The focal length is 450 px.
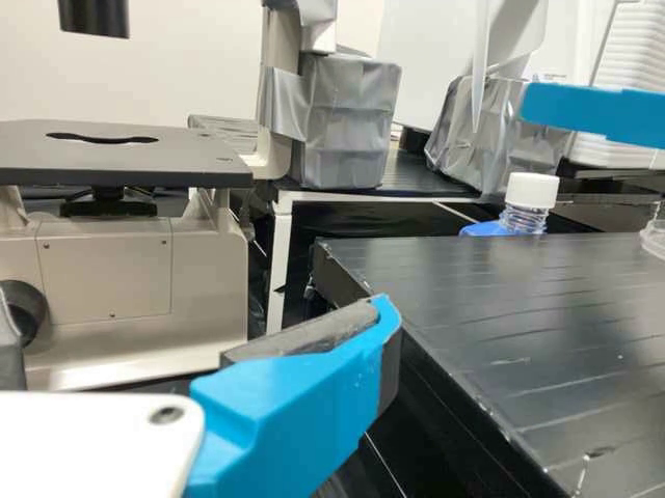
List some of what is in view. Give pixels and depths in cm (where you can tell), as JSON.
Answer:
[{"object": "clear bottle", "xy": [528, 204]}, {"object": "black platform", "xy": [499, 311], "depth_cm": 22.5}]

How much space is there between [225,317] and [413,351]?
25.3 centimetres

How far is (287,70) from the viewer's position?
0.37m

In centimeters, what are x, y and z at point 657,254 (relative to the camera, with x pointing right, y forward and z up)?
(24.0, 34.0, -0.4)

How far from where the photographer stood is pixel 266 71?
37.6 cm

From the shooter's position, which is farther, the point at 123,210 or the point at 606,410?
the point at 123,210

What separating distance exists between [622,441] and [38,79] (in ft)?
3.47

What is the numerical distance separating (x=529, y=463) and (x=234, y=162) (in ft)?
0.96

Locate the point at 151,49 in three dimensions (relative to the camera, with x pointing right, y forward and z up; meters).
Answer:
(-0.362, 0.915, 0.401)

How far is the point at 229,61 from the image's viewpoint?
970mm

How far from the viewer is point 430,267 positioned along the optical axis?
0.872 ft

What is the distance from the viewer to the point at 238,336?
42.2 cm

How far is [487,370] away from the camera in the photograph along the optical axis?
7.01 inches

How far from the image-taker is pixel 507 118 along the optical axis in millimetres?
435

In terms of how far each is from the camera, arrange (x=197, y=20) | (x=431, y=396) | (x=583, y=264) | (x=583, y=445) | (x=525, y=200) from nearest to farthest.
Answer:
(x=583, y=445) < (x=431, y=396) < (x=583, y=264) < (x=525, y=200) < (x=197, y=20)

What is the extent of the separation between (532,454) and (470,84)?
442mm

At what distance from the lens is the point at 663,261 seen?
0.33m

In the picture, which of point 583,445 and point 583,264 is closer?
point 583,445
